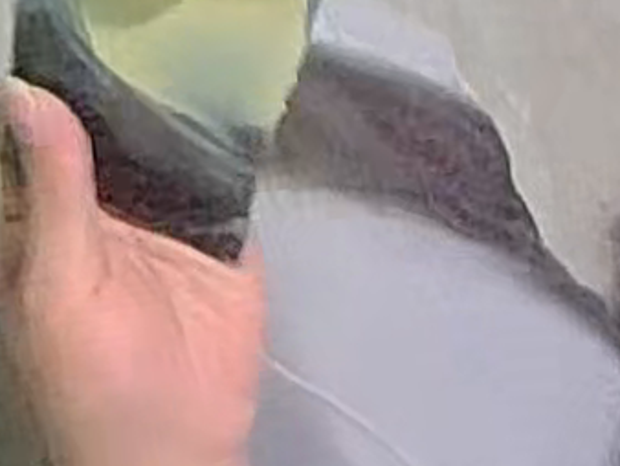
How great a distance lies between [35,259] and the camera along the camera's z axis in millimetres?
377

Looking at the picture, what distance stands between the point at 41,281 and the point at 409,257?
16.5 centimetres

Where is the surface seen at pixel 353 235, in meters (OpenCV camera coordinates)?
(0.016, 0.001, 0.497)

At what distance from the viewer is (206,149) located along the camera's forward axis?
375mm

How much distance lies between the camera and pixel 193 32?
34.8 cm

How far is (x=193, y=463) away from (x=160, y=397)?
25mm

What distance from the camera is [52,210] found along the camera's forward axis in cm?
37.5

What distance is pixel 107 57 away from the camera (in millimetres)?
357

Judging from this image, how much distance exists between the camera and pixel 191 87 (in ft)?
1.183

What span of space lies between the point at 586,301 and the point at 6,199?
23.9 cm

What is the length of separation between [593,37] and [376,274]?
33.7cm

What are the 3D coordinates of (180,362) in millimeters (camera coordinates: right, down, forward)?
(-38, 38, 403)

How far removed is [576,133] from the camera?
78.4cm

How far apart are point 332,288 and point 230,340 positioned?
86 millimetres

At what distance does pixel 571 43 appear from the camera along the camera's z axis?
77.5 centimetres

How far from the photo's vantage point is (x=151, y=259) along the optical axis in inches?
15.60

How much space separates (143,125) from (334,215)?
13.5cm

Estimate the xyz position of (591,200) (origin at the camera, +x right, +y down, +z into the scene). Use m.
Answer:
(0.165, -0.019, 0.789)
